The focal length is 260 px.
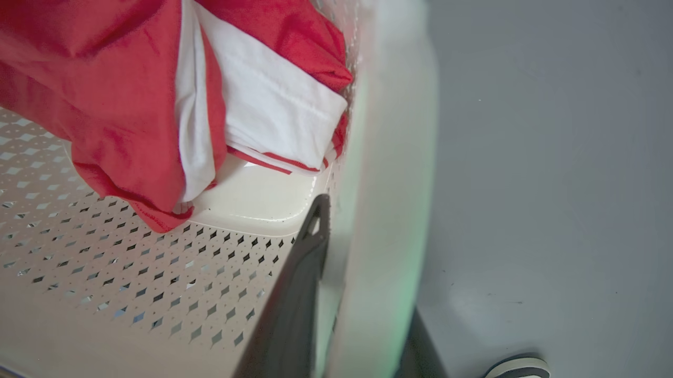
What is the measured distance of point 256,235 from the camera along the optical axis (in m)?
0.241

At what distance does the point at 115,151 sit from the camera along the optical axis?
0.597ft

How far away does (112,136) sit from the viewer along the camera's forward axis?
0.584 feet

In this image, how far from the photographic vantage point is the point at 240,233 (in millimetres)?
239

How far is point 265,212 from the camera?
245 mm
